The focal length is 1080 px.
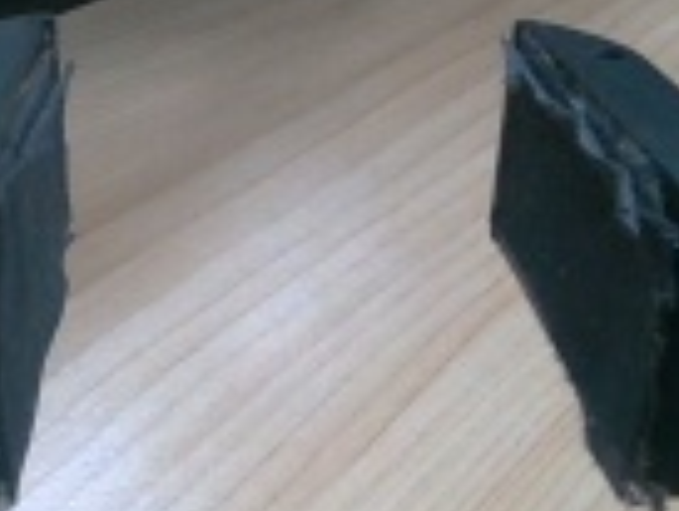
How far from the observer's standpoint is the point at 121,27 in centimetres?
29.0

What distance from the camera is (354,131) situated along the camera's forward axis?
297 millimetres

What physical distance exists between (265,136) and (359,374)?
7.3cm

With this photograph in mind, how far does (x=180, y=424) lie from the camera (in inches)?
8.65

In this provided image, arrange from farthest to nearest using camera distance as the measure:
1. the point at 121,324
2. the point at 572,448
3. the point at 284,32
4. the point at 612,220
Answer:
the point at 284,32 > the point at 572,448 > the point at 121,324 > the point at 612,220

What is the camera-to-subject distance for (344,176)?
285mm

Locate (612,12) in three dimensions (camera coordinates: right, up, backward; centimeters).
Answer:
(9.6, 8.7, -39.0)

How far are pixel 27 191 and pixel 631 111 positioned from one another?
0.052m

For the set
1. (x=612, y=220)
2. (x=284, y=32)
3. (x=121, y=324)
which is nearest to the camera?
(x=612, y=220)

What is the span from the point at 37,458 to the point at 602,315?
138mm

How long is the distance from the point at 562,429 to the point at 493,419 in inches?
0.67

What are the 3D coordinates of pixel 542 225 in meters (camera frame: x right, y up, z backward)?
(0.019, 0.003, -0.106)

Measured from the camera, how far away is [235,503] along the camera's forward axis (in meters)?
0.214

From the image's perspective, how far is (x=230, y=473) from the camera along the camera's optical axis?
21.7cm

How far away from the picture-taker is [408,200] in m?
0.287

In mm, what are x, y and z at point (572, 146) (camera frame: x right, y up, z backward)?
(20, 10, -98)

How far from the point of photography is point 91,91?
0.887 ft

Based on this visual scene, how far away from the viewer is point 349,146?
292 mm

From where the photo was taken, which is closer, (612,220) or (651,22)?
(612,220)

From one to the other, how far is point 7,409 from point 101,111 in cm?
19.0

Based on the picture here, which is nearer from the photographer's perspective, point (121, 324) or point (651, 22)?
point (121, 324)

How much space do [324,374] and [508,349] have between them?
0.163ft
